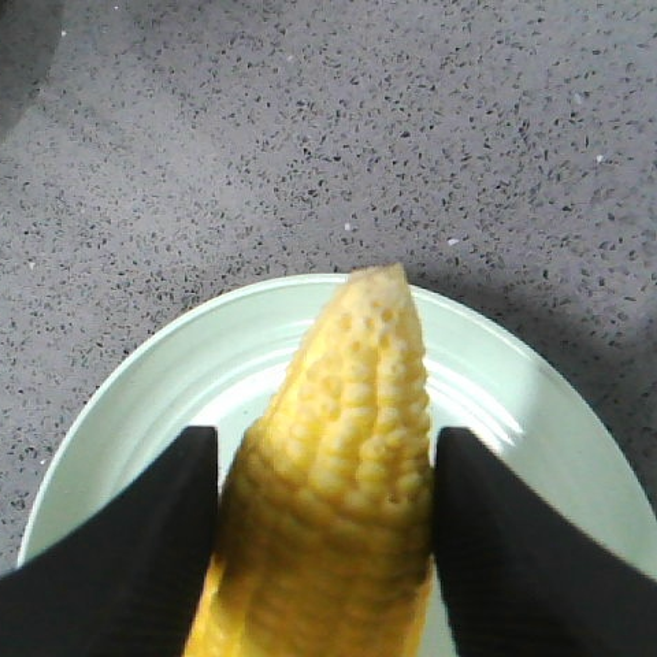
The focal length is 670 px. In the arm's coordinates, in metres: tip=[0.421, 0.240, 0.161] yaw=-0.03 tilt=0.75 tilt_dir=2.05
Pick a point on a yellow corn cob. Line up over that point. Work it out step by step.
Yellow corn cob: at (319, 571)
Where the gripper would land: (331, 474)
Offset right in the image ≈ 0.000 m
Offset up in the image ≈ -0.015 m
Image right, in the arm's axes = (cos(yaw), sin(yaw)) = (cos(-0.03), sin(-0.03)) = (1.000, -0.030)
Image up, in the arm's axes = (-sin(yaw), cos(yaw)) = (0.030, 1.000)
Move = offset right · image right + offset up · image up = 0.000 · (1.000, -0.030) + (-0.015) · (0.030, 1.000) = (0.000, -0.015) m
New position = tip + move = (0.421, 0.240) + (0.000, -0.015) = (0.421, 0.225) m
Distance to move = √(0.000² + (-0.015)²) = 0.015 m
Already lined up (within 0.02 m)? 0.015 < 0.02, so yes
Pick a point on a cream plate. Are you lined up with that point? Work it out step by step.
Cream plate: at (212, 368)
Where the gripper would land: (331, 474)
Offset right in the image ≈ -0.075 m
Offset up in the image ≈ 0.036 m
Image right, in the arm's axes = (cos(yaw), sin(yaw)) = (cos(-0.03), sin(-0.03)) = (1.000, -0.030)
Image up, in the arm's axes = (-sin(yaw), cos(yaw)) = (0.030, 1.000)
Move = offset right · image right + offset up · image up = -0.075 · (1.000, -0.030) + 0.036 · (0.030, 1.000) = (-0.074, 0.038) m
New position = tip + move = (0.421, 0.240) + (-0.074, 0.038) = (0.347, 0.278) m
Distance to move = √((-0.074)² + 0.038²) = 0.083 m
Lined up (within 0.02 m)? 0.083 ≥ 0.02, so no
